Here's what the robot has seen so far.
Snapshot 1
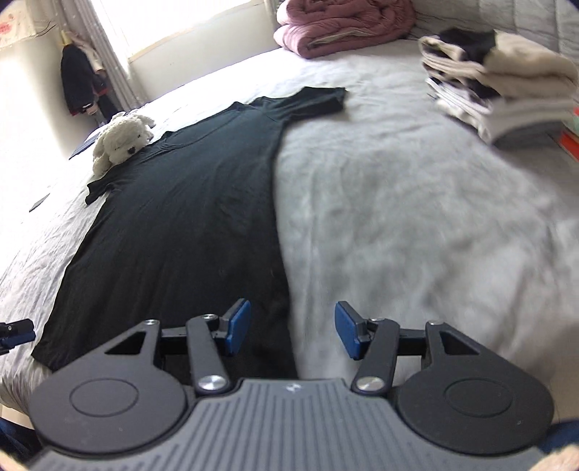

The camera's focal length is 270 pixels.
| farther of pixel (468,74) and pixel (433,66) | Pixel (433,66) |
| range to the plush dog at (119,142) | 21 inches |
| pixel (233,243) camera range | 10 inches |
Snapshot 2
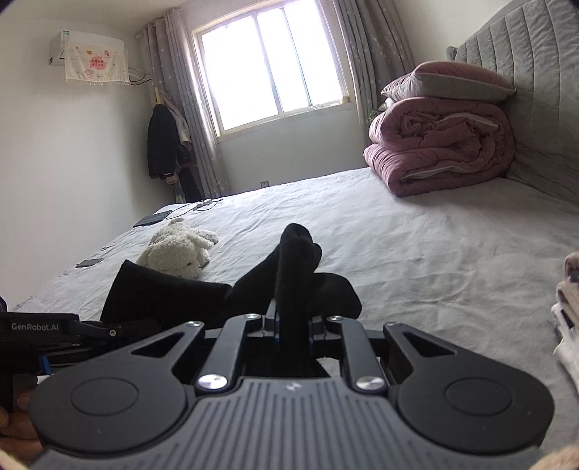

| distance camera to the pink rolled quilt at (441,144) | 29 inches |
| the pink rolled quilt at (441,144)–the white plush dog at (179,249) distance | 33 inches |
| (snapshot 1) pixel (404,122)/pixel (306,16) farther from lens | Pixel (306,16) |
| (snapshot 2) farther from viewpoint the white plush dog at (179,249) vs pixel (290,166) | Pixel (290,166) |
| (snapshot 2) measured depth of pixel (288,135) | 96 inches |
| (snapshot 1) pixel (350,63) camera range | 24 inches |
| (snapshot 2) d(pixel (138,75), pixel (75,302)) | 105 inches |
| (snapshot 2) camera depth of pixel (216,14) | 80 inches |
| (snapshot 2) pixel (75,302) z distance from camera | 24 inches |
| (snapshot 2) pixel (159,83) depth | 91 inches |
